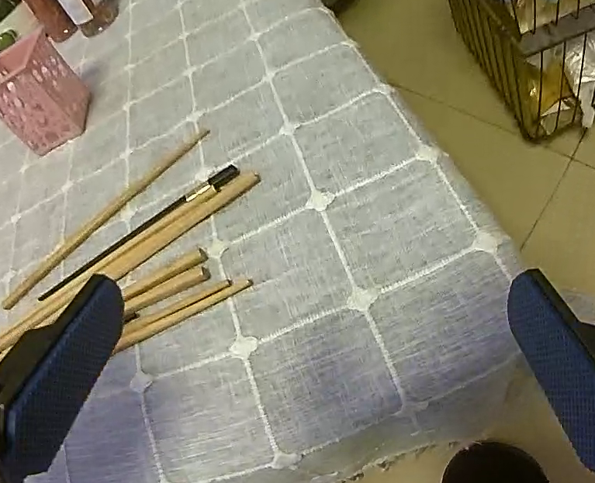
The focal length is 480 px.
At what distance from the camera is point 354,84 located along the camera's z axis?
0.336m

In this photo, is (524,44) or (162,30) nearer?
(524,44)

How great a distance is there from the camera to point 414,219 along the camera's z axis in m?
0.266

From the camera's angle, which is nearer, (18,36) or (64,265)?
(64,265)

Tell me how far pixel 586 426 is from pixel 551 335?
23 mm

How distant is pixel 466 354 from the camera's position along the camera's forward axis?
223 millimetres

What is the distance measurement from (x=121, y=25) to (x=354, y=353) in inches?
20.22

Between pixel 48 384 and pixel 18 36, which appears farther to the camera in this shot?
pixel 18 36

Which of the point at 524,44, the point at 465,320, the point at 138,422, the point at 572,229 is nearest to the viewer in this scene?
the point at 465,320

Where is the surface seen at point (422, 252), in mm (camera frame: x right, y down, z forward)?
(68, 7, 256)

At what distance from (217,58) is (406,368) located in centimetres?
32.9

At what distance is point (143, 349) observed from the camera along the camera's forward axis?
0.292 meters

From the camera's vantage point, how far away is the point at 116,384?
11.28 inches

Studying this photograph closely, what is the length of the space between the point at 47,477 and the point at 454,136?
65.4 centimetres

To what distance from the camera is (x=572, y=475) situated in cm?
42.2

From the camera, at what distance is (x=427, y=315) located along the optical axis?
238mm

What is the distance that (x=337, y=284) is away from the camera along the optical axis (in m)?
0.266

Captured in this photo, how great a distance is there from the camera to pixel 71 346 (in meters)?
0.091

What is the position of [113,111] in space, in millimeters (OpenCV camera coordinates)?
(-188, -126, 447)

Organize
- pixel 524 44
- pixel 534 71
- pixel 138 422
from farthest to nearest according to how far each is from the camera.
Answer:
pixel 534 71 > pixel 524 44 > pixel 138 422

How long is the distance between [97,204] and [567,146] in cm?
59.7

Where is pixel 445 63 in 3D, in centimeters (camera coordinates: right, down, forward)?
(25.0, -29.2, 73.4)

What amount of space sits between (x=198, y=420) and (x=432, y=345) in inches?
5.30
